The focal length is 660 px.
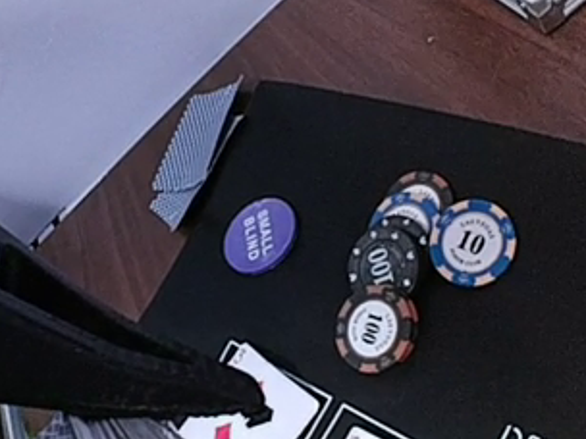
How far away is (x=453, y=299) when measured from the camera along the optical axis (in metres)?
0.28

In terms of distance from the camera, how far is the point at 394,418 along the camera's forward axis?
0.896 ft

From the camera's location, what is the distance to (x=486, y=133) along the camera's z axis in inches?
12.29

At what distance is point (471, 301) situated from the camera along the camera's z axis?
11.03 inches

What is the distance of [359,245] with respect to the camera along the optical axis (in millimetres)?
314

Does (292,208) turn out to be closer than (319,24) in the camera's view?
Yes

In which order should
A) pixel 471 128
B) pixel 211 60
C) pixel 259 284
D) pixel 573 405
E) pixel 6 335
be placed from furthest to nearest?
1. pixel 211 60
2. pixel 259 284
3. pixel 471 128
4. pixel 573 405
5. pixel 6 335

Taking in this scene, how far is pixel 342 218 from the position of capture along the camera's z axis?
34.3 centimetres

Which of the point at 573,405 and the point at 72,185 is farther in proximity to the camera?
the point at 72,185

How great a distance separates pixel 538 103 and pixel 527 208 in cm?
6.4

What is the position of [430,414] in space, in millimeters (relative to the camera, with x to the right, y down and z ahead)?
(59, 82, 265)

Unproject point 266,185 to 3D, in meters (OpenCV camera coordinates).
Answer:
(-0.015, -0.020, 0.383)

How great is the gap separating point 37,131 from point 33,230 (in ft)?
0.35

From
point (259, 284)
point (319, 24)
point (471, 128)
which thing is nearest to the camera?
point (471, 128)

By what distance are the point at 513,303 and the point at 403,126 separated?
0.12 metres

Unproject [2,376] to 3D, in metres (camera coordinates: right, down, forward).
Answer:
(-0.045, 0.025, 0.094)

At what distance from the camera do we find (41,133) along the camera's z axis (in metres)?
0.54

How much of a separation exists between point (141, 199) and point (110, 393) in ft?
1.20

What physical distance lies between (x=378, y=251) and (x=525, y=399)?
0.326 feet

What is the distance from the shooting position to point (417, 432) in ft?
0.87

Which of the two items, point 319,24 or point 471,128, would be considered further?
point 319,24

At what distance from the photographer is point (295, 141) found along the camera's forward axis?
386 mm

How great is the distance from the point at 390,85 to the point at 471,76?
0.168 feet
